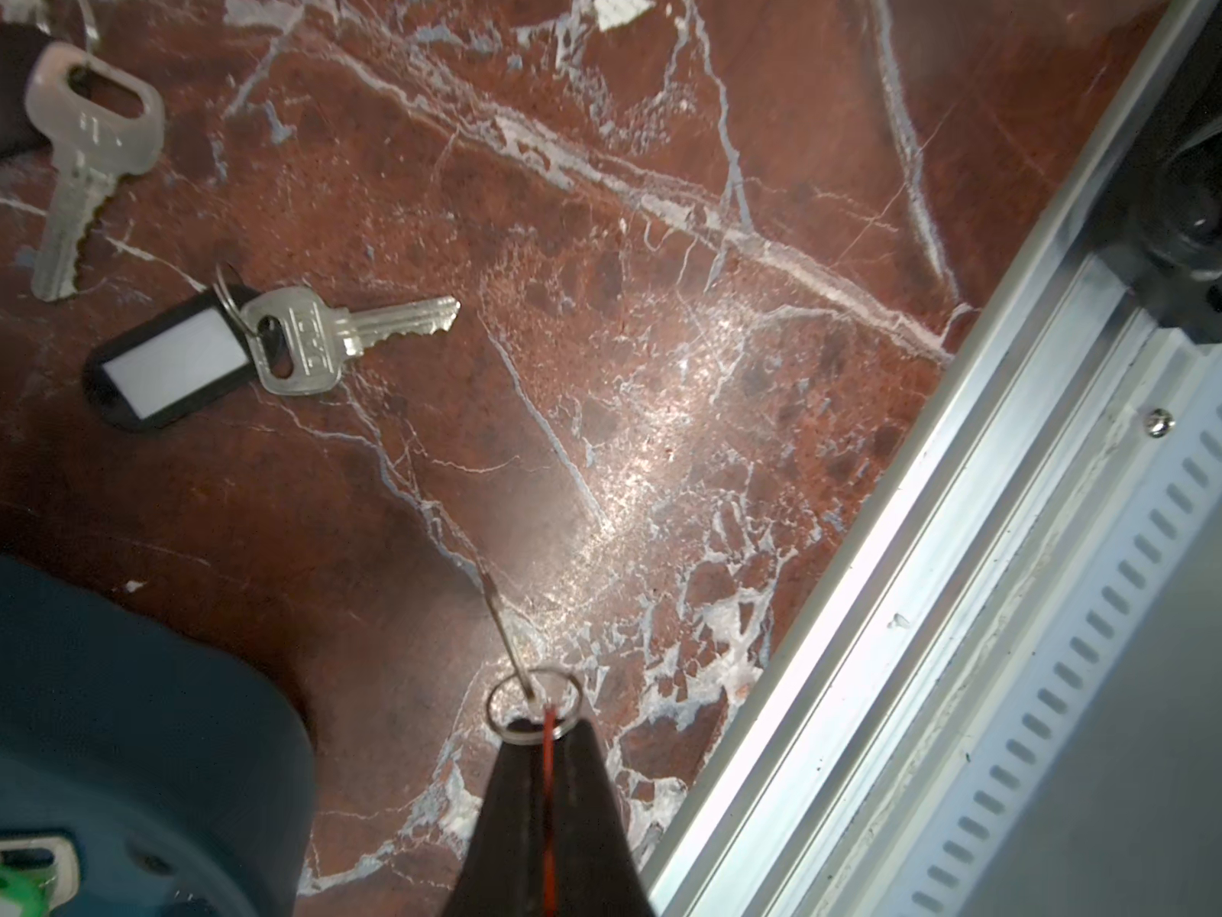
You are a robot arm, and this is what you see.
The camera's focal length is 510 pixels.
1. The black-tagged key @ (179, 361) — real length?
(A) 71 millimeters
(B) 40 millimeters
B
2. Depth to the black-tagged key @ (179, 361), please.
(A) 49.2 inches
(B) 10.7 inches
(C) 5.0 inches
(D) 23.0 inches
C
